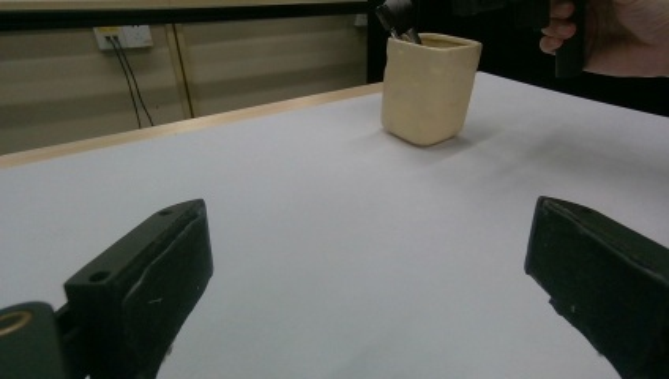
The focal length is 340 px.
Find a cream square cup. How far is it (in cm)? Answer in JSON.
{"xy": [431, 68], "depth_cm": 34.1}
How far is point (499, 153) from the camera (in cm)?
38.5
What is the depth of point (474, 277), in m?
0.23
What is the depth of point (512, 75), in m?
1.00
